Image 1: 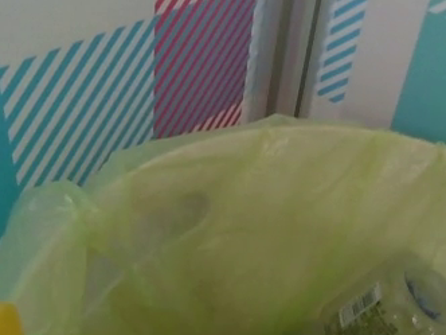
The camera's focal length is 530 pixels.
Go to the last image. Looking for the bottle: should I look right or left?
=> right
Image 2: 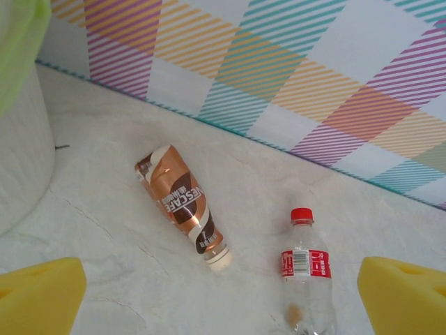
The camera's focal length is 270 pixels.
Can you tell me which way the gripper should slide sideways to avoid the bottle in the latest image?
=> left
